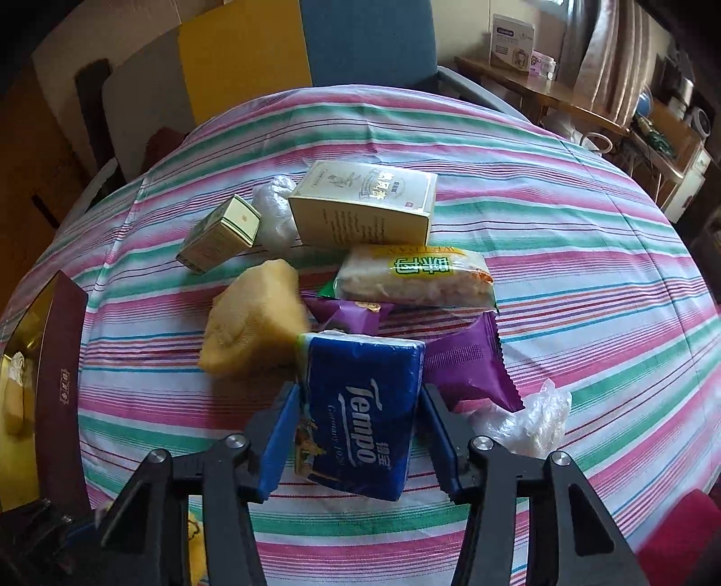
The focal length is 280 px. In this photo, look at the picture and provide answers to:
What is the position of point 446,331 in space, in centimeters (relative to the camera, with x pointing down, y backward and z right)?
(1.0, -17.2, 5.6)

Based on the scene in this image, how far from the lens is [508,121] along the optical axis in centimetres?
30.5

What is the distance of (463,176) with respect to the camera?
0.250 m

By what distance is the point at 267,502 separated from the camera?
12.5cm

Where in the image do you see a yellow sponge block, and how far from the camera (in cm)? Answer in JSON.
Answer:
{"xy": [253, 329], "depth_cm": 12.9}

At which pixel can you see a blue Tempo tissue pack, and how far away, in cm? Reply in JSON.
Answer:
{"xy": [365, 370], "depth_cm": 10.6}

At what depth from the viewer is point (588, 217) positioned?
221 millimetres

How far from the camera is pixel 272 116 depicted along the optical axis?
271 mm

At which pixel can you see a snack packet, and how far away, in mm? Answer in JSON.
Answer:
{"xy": [415, 280], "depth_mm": 152}

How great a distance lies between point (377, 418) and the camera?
0.105 m

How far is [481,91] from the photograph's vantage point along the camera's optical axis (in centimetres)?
45.1

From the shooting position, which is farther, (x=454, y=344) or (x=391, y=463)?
(x=454, y=344)

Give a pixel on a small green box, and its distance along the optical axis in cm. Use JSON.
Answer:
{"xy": [221, 235], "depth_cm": 16.7}

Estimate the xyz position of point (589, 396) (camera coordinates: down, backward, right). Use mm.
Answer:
(56, -136, 160)

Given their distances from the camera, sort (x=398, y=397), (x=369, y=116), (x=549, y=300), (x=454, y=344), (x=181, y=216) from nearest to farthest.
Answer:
(x=398, y=397), (x=454, y=344), (x=549, y=300), (x=181, y=216), (x=369, y=116)

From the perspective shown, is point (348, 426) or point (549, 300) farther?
point (549, 300)

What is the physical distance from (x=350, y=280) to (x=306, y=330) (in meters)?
0.039

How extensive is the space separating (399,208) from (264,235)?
0.328ft

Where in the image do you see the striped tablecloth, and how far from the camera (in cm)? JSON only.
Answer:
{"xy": [563, 235], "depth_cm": 20.8}

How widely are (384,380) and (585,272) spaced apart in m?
0.222

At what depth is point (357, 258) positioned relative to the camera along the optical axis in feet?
0.572

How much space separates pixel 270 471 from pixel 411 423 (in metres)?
0.058

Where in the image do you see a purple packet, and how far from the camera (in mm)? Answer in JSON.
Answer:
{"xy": [469, 365], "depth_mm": 125}
